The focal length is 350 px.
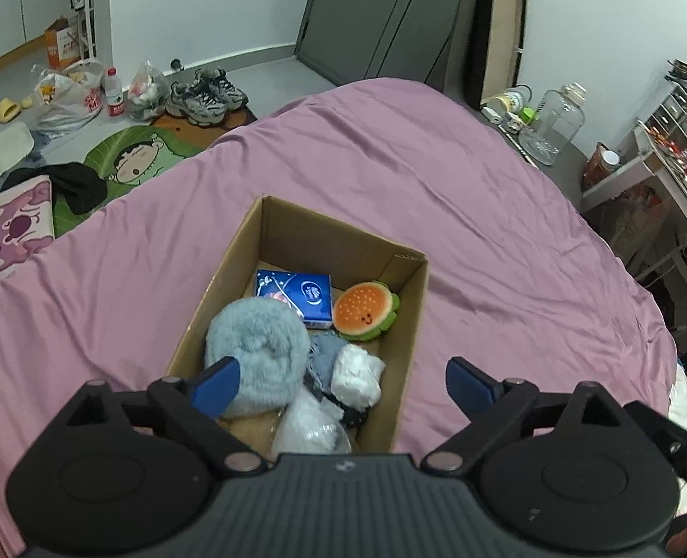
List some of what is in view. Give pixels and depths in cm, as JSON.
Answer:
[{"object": "fluffy blue plush", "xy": [255, 341], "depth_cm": 23.5}, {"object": "bed", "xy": [487, 211], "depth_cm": 48.4}, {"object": "cardboard box", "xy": [413, 322], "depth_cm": 25.8}, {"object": "burger plush", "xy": [365, 310], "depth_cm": 30.2}]

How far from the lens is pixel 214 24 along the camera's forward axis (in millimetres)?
1004

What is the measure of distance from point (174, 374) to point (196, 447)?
15.1 centimetres

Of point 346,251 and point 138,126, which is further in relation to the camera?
point 138,126

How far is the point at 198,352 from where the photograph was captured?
0.740ft

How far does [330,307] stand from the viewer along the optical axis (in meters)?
0.31

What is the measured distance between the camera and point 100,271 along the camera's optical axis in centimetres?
28.8

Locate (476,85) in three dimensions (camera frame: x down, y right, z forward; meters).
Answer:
(-0.477, 0.327, 0.711)

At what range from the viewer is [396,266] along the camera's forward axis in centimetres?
29.8

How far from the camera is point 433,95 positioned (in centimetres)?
61.9

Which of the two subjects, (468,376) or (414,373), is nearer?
(468,376)

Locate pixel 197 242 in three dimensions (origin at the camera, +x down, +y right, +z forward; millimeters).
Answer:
(-38, -152, 336)

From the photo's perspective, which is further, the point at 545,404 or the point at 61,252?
the point at 61,252

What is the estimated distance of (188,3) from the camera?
84.1 centimetres

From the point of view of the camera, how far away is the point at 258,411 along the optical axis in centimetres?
23.6

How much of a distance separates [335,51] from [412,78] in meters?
0.41

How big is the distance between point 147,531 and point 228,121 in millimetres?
1235

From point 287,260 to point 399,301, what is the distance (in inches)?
4.53
